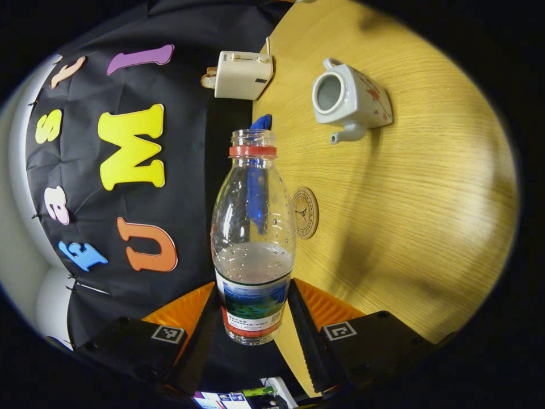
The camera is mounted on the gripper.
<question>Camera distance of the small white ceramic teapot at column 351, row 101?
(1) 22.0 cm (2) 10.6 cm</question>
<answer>2</answer>
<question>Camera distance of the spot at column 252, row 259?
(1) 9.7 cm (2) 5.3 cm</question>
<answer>1</answer>
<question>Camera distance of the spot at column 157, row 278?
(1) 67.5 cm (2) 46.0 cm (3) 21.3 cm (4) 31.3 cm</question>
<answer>1</answer>
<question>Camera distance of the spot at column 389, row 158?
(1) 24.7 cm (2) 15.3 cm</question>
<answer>2</answer>
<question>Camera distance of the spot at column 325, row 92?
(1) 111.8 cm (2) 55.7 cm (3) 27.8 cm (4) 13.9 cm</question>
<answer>4</answer>
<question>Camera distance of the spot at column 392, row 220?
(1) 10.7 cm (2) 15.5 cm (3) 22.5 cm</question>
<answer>2</answer>
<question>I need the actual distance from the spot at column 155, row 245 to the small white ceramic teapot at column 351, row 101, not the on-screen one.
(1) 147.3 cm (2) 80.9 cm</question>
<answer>2</answer>
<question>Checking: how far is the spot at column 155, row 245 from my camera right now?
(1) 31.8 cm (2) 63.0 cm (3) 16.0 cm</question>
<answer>2</answer>
